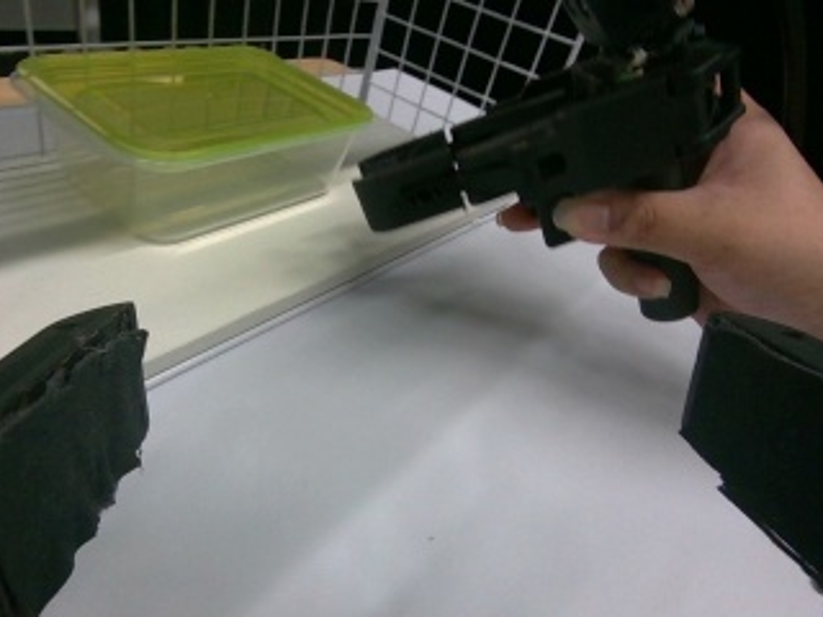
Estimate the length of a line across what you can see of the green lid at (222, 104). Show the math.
True span ≈ 14.9 cm
Opposite edges: (56, 110), (354, 100)
Span in pixels = √((354 − 56)² + (110 − 100)²) = 298 px
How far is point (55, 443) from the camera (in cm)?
6.6
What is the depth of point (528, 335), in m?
0.29
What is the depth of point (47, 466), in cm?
6.5
